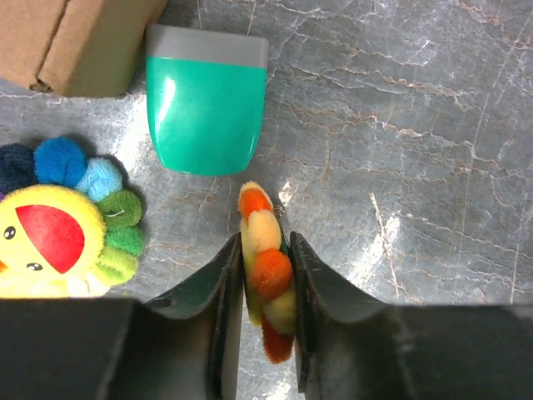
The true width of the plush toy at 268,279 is 1.7 centimeters.
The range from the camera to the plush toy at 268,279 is 10.4 centimeters.
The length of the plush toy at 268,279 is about 6.3 centimeters.
